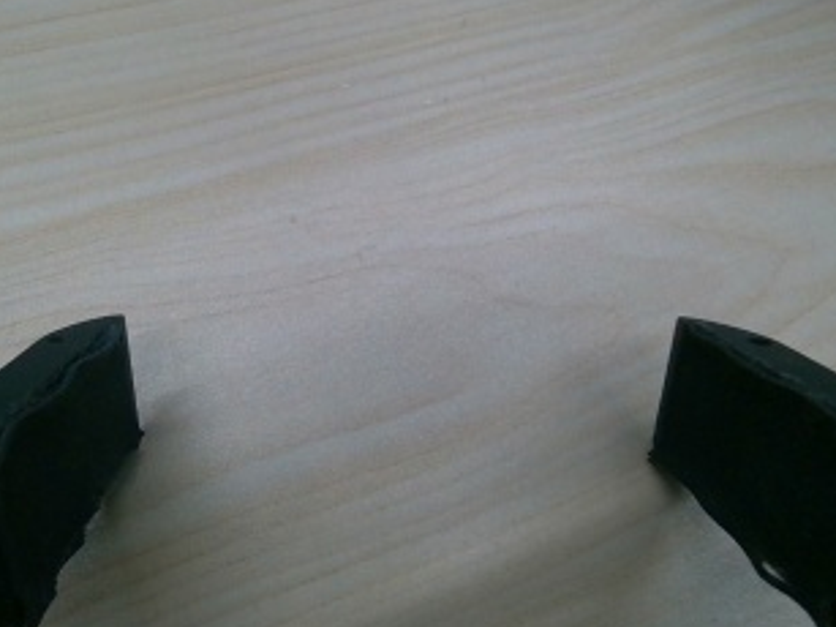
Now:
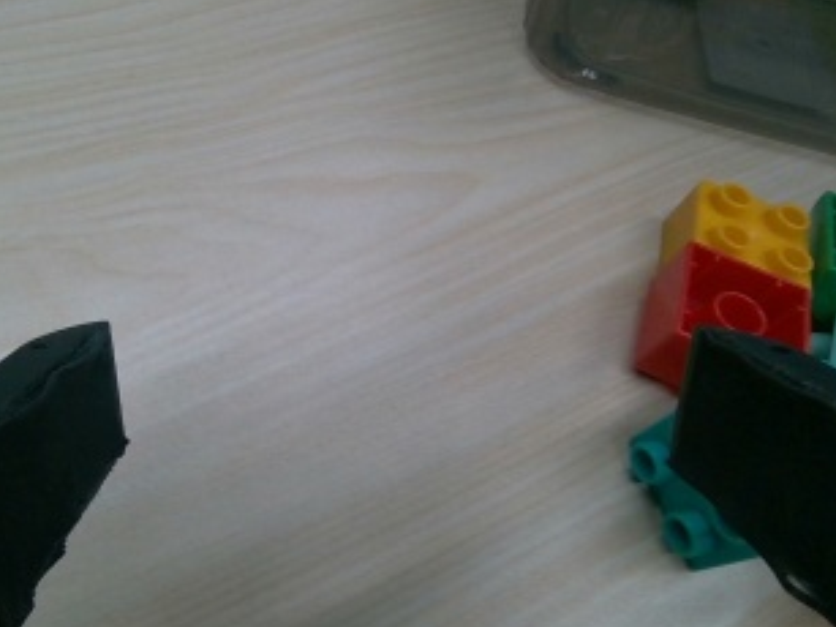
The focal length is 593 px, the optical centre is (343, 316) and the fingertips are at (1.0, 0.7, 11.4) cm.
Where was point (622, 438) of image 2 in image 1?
out of view
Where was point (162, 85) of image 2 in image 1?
[508, 37]
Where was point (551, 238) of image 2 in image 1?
out of view
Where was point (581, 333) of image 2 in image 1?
out of view
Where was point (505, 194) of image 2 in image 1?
out of view
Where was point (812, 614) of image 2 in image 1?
out of view
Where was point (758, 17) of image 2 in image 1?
out of view
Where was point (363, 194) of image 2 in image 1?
[830, 187]
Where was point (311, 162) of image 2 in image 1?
[740, 140]
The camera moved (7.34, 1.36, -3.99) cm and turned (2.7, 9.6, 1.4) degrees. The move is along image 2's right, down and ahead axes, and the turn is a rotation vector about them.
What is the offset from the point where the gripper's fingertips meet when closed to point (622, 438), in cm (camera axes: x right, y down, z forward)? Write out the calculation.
Same point in image 1: out of view, so can't triangulate
Depth by eye ≈ 14.7 cm
Right of the camera = (x - centre x) * depth / focal length = (622 - 343) * 14.7 / 593 = 6.9 cm
Down from the camera = (y - centre y) * depth / focal length = (438 - 316) * 14.7 / 593 = 3.0 cm
Offset = (right, down, depth) - fingertips = (6.9, 3.0, 14.7) - (1.0, 0.7, 11.4) = (5.9, 2.3, 3.3) cm
Between the fingers? no
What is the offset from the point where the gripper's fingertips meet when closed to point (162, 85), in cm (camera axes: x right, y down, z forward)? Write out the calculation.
Same point in image 1: (508, 37)
Lens distortion: small
Corrected for the turn = (508, 37) rotated by (-2.7, -9.6, -1.4) degrees = (396, 76)
Shift in x = 396 - 162 = 234 px
Pixels from centre = 396 - 343 = 53 px
Depth = (focal length * move right - pixels from centre * move ahead) / shift = (593 * 7.34 - 53 * (-3.99)) / 234 = (4352.62 - (-211.47)) / 234 = 4564.09 / 234 = 19.5 cm
Right of the camera = (x - centre x) * depth / focal length = (162 - 343) * 19.5 / 593 = -6.0 cm
Down from the camera = (y - centre y) * depth / focal length = (85 - 316) * 19.5 / 593 = -7.6 cm
Offset = (right, down, depth) - fingertips = (-6.0, -7.6, 19.5) - (1.0, 0.7, 11.4) = (-7.0, -8.3, 8.1) cm
Between the fingers? no
